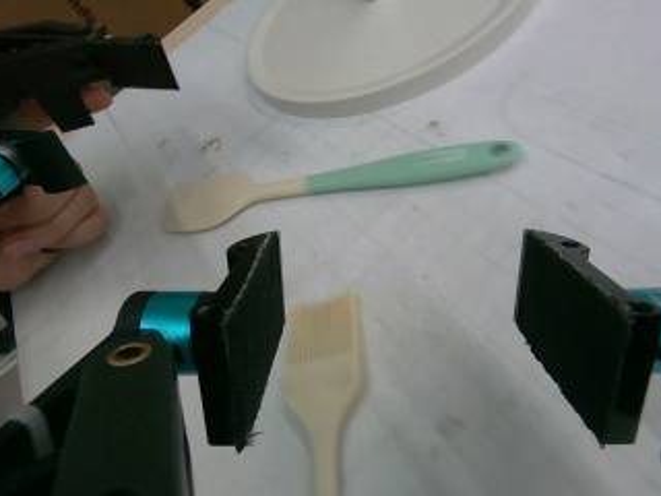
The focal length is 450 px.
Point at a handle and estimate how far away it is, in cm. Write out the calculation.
Pixel: (438, 164)
Edge pixels: (306, 186), (520, 151)
Apparent size = √((520 - 306)² + (186 - 151)²) = 217 px
Actual size ≈ 10.8 cm
Distance = focal length × actual size / apparent size = 450 × 10.8 / 217 = 22.4 cm
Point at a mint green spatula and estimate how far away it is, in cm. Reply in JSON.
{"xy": [207, 201], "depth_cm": 27.1}
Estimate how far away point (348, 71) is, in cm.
26.8
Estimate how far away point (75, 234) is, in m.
0.264
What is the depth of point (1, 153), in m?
0.163
